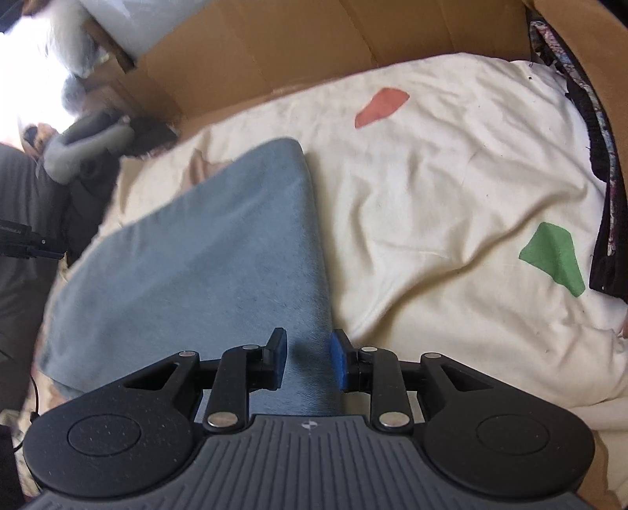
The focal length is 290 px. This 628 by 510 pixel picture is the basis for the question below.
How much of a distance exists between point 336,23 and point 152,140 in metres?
0.49

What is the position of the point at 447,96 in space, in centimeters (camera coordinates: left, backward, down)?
(-14.1, -24.3, -17.8)

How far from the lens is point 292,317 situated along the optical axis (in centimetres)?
16.4

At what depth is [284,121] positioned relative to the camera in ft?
1.17

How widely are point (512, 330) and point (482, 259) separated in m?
0.05

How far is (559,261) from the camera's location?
0.14 meters

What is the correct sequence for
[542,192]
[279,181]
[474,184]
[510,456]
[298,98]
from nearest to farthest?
[510,456], [542,192], [474,184], [279,181], [298,98]

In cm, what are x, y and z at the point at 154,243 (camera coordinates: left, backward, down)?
(18.2, -30.4, -2.9)

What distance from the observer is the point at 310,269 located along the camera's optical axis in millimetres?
187

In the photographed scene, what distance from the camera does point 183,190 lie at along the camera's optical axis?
0.38m

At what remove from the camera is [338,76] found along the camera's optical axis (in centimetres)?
40.0

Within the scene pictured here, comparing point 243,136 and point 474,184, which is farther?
point 243,136

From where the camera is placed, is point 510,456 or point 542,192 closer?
point 510,456

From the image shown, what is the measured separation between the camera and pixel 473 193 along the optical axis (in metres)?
0.19

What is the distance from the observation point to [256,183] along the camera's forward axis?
0.874ft

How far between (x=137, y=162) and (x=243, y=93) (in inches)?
10.58

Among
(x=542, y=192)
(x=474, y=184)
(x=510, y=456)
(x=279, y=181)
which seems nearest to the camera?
(x=510, y=456)

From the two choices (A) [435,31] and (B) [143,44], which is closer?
(A) [435,31]

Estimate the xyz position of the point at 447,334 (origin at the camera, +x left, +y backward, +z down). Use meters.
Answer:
(-0.079, -0.156, 0.039)

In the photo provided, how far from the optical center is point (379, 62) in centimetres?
34.8

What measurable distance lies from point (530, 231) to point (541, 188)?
3.7 cm

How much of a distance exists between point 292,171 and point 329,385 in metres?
0.18

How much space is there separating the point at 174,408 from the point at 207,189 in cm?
28.0
